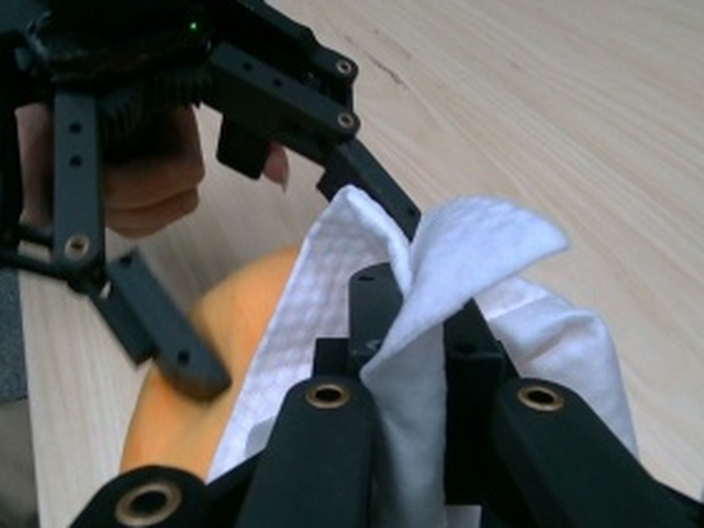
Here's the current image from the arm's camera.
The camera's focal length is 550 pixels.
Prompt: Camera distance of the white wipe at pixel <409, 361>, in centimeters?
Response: 7.2 cm

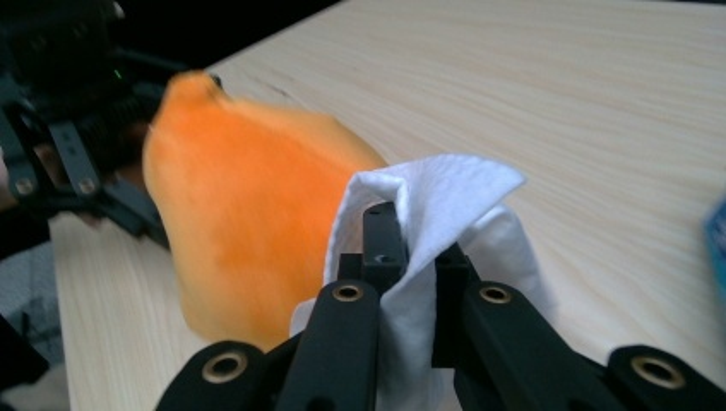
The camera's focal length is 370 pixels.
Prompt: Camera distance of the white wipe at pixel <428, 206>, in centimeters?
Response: 8.9 cm

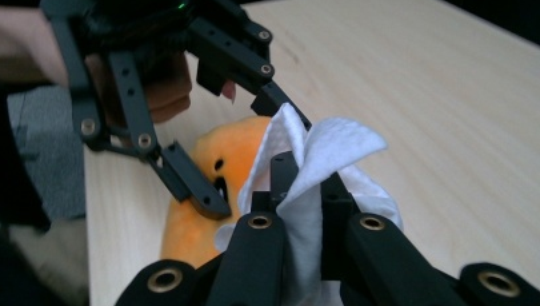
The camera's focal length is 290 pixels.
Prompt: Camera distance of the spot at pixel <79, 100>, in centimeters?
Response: 11.9 cm

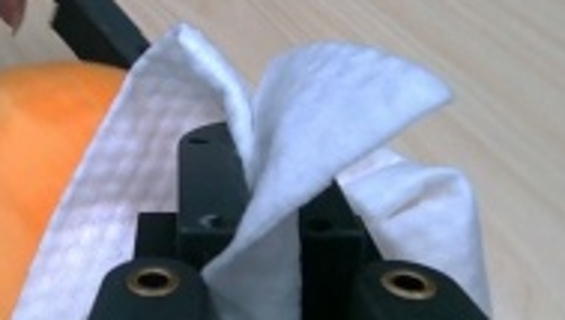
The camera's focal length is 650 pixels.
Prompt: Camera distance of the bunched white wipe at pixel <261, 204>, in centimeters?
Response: 7.6 cm

